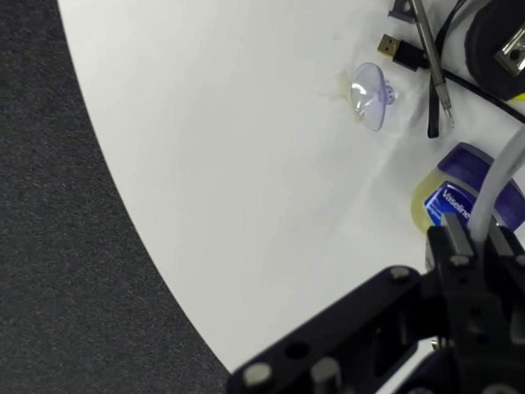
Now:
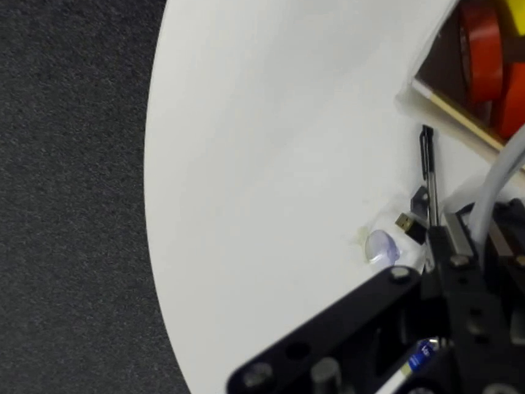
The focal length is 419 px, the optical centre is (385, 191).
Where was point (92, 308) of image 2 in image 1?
[145, 335]
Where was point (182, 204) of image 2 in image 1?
[128, 102]
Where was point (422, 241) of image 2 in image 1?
[416, 64]
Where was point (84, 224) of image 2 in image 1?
[117, 251]
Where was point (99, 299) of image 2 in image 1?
[149, 325]
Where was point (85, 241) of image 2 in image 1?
[122, 267]
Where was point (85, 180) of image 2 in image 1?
[107, 205]
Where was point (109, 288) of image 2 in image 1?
[155, 311]
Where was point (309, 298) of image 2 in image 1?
[303, 187]
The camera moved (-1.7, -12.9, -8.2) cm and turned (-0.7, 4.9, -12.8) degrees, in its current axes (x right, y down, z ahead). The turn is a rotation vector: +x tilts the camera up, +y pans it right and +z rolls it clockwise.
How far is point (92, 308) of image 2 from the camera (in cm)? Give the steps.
Match in image 1: (145, 335)
Lens distortion: small
With the camera's turn undone = (145, 335) rotated by (0.7, -4.9, 12.8) degrees = (68, 274)
Disparity in y = 274 − 308 = -34 px
Pixels from centre = 274 − 191 = 83 px
Depth = (focal length × move down − pixels from centre × move ahead) / disparity = (419 × (-12.9) − 83 × (-8.2)) / (-34) = (-5405.1 − (-680.6)) / (-34) = -4724.5 / (-34) = 139.0 cm
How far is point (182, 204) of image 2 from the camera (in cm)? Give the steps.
Match in image 1: (128, 102)
Lens distortion: small
With the camera's turn undone = (128, 102) rotated by (0.7, -4.9, 12.8) degrees = (104, 29)
Disparity in y = 29 − 204 = -175 px
Pixels from centre = 29 − 191 = -162 px
Depth = (focal length × move down − pixels from centre × move ahead) / disparity = (419 × (-12.9) − (-162) × (-8.2)) / (-175) = (-5405.1 − 1328.4) / (-175) = -6733.5 / (-175) = 38.5 cm
